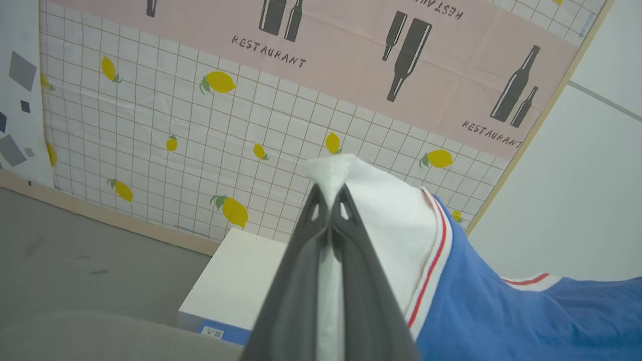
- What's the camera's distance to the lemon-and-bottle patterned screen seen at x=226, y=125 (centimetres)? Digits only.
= 63.3
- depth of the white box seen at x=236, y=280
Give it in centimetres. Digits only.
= 60.0
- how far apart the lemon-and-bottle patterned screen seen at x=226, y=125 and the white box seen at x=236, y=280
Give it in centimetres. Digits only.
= 39.2
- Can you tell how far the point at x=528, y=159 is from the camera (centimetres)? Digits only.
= 82.6
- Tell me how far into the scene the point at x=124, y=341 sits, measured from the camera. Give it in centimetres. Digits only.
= 25.1
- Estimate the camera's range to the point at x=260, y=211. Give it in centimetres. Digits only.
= 73.0
